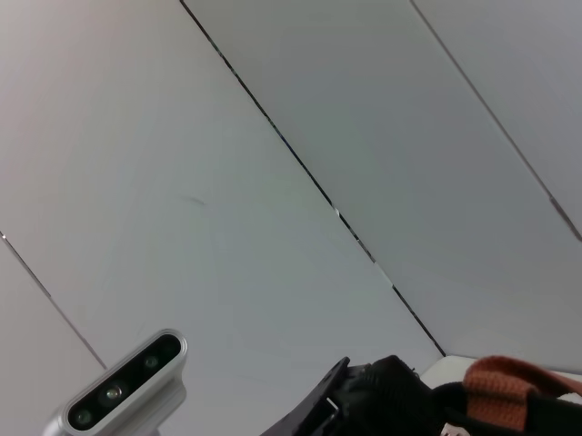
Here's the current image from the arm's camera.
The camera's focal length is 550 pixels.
Pick the nearer of the pale panelled wall at 274,182 and point 437,209.

point 437,209

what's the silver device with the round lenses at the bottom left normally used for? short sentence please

it looks like a camera, which is used to capture images of what's in front of it.

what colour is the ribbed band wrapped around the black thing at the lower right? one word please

orange

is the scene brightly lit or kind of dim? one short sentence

it's fairly dim, with soft, greyish light across the panels.

please estimate depth for point 148,348
[inches] Number only.

13.1

Which has the larger distance to the camera, point 124,342 or point 486,287?

point 124,342

Guess how far point 111,280 is from the lens. [inches] Number only.

30.0

